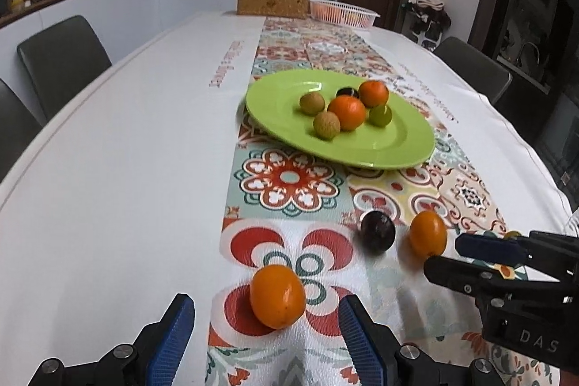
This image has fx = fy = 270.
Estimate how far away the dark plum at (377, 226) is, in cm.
18.0
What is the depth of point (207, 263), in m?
0.17
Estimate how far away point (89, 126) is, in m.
0.28
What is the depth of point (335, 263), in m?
0.18
